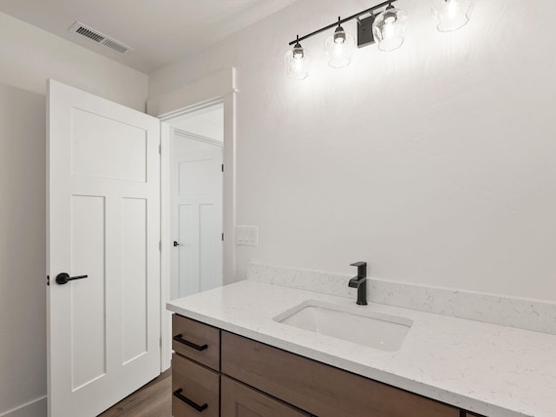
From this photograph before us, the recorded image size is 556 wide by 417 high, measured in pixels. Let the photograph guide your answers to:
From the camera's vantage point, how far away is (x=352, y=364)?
29.7 inches

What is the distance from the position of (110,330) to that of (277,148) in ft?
5.26

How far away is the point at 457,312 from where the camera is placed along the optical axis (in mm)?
1061

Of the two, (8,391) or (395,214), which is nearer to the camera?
(395,214)

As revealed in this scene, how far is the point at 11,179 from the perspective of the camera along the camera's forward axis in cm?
168

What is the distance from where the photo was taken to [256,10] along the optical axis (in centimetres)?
163

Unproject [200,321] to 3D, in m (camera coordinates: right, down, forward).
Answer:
(-0.31, 0.45, 1.13)

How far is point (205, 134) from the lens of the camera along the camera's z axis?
9.49 ft

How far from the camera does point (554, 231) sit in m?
0.93

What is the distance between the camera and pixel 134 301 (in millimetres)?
2039

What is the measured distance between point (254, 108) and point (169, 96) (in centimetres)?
88

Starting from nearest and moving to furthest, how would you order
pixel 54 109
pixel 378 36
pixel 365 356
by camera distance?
pixel 365 356
pixel 378 36
pixel 54 109

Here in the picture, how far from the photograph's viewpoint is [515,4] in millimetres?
994

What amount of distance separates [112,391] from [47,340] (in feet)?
1.91

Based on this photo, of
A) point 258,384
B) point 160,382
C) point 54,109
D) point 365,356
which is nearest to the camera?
point 365,356

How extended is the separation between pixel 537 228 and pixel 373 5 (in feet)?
3.74

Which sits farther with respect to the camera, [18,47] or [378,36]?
[18,47]

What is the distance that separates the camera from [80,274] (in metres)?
1.72

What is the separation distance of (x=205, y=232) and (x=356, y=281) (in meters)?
2.22

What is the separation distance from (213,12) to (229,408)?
1989 millimetres

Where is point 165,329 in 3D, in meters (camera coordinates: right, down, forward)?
(-0.91, 0.98, 2.30)

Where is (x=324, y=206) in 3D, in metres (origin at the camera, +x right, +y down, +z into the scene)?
(0.24, -0.01, 1.42)

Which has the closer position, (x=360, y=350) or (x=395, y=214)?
(x=360, y=350)
